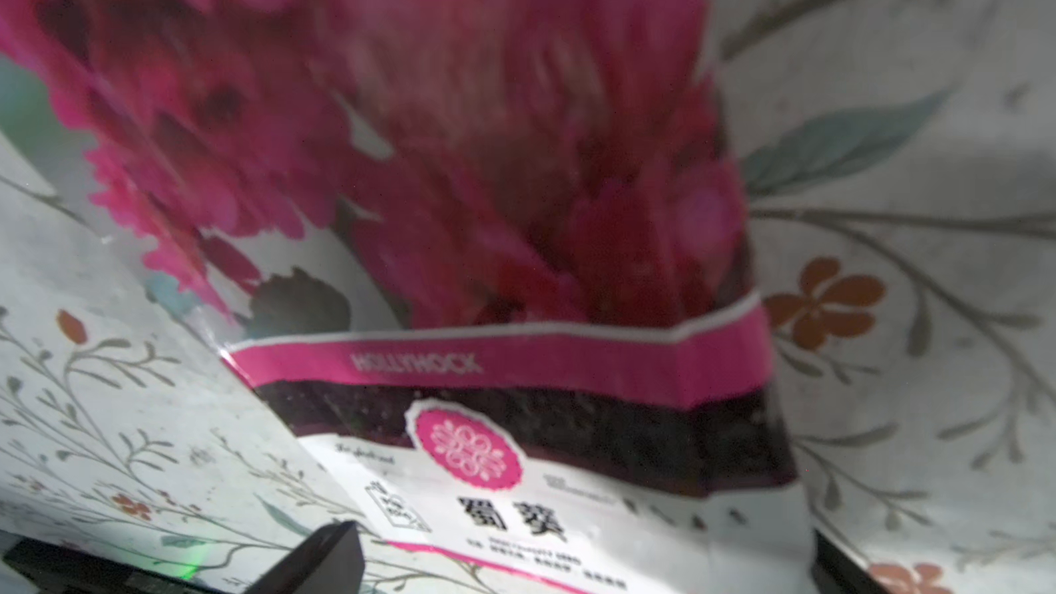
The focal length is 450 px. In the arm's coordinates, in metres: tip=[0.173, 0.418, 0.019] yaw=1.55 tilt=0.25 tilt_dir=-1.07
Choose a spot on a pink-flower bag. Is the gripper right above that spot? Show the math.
Pink-flower bag: at (517, 310)
Going straight down, the gripper lands at: (584, 496)
Offset right in the image ~ -0.011 m
Offset up in the image ~ 0.053 m
Image right, in the arm's axes = (cos(yaw), sin(yaw)) = (cos(1.55), sin(1.55)) = (0.021, 1.000)
Image up, in the arm's axes = (-sin(yaw), cos(yaw)) = (-1.000, 0.021)
Move = offset right * image right + offset up * image up = -0.011 * (0.021, 1.000) + 0.053 * (-1.000, 0.021) = (-0.053, -0.010) m
New position = tip + move = (0.173, 0.418) + (-0.053, -0.010) = (0.120, 0.408) m
Distance to move = sqrt((-0.053)**2 + (-0.010)**2) = 0.054 m
Lined up (within 0.02 m)? 0.054 >= 0.02, so no
